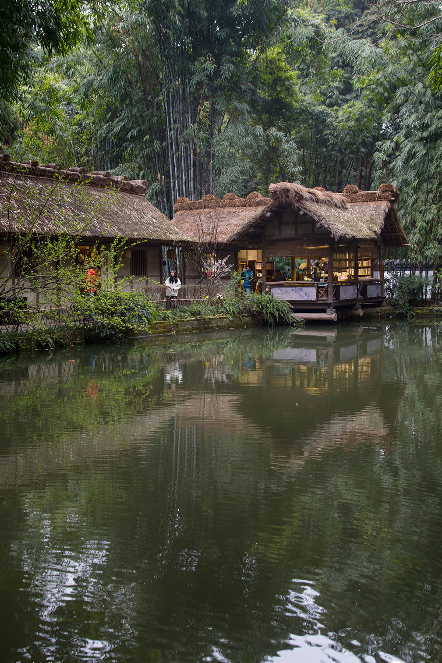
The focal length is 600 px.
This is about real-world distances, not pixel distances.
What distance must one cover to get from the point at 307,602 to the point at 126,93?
22.0 metres

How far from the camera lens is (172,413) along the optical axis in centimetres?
693

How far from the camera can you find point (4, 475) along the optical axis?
4.85 m

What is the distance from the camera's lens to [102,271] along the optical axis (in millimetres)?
17204

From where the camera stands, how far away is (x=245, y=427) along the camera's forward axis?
6.27m

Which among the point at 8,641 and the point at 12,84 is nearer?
the point at 8,641

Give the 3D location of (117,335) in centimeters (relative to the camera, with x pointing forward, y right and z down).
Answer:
(1375, -238, 9)

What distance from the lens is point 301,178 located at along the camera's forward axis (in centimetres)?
2916

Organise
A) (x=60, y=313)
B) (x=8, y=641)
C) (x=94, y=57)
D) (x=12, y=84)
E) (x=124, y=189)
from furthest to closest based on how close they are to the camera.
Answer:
(x=94, y=57)
(x=124, y=189)
(x=60, y=313)
(x=12, y=84)
(x=8, y=641)

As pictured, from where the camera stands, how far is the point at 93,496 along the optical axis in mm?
4371

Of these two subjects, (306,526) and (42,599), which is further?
(306,526)

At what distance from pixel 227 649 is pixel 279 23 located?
25.3 m

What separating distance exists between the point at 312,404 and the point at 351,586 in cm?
422

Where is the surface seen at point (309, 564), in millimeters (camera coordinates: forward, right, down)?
(3385, 501, 1316)

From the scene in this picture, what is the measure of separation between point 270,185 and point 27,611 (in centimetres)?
1697

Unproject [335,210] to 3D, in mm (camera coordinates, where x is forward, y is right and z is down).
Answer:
(20120, 3889, -4098)

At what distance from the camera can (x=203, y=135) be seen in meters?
21.9

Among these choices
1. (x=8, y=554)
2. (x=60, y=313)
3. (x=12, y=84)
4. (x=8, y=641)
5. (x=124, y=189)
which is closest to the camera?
(x=8, y=641)

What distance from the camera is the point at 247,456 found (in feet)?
17.2

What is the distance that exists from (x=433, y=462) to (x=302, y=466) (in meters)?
1.14

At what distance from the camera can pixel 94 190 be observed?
17445 millimetres

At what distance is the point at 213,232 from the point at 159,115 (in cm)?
525

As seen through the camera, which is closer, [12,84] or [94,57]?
[12,84]
